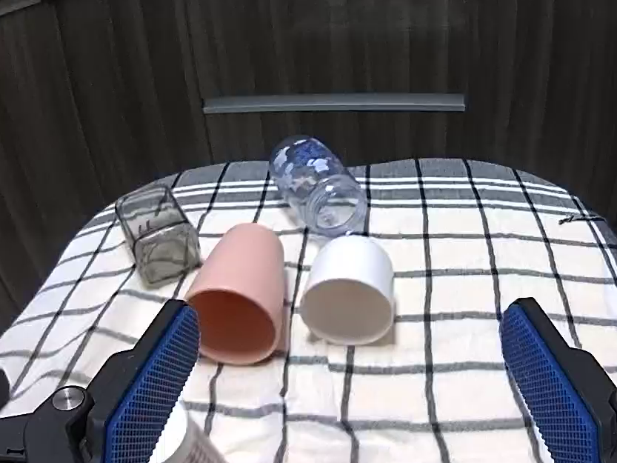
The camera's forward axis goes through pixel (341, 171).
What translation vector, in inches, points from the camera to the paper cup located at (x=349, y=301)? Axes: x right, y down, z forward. [0.0, 3.2, 12.1]
